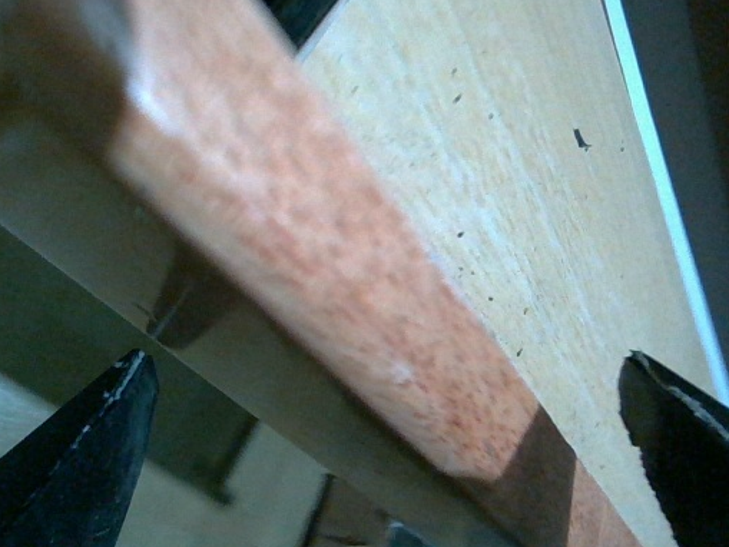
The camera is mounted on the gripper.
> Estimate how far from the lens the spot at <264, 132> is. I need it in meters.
roughly 0.054 meters
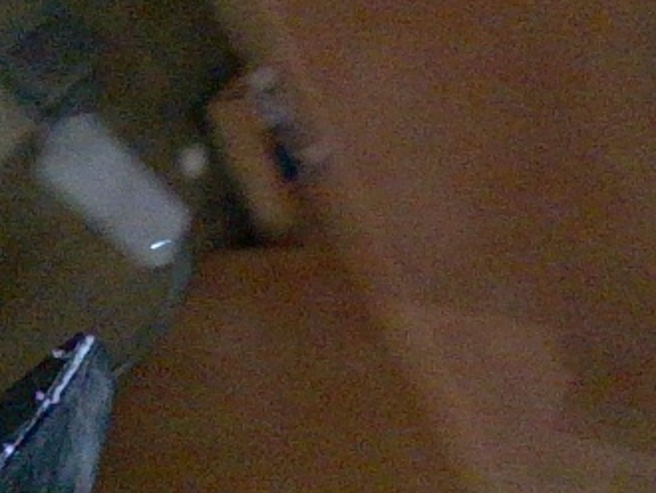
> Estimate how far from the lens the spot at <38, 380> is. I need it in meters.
roughly 0.090 meters
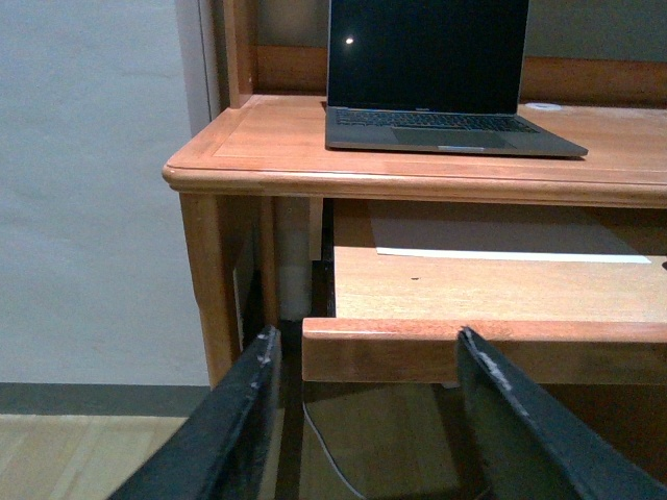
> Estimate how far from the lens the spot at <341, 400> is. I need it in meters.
roughly 1.060 meters
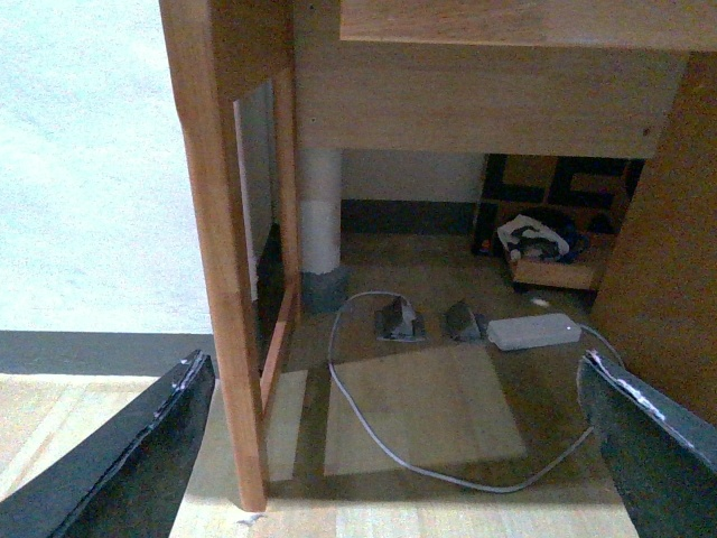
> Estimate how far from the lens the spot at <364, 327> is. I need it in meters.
roughly 1.003 meters
